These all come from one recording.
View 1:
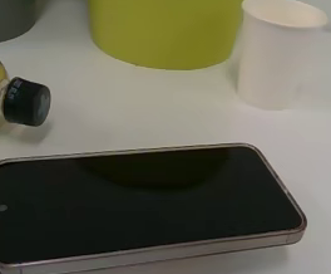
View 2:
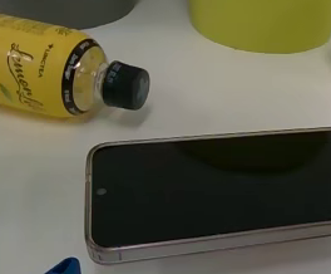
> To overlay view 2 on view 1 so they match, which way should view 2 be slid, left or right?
Left
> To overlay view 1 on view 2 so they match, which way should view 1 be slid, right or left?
Right
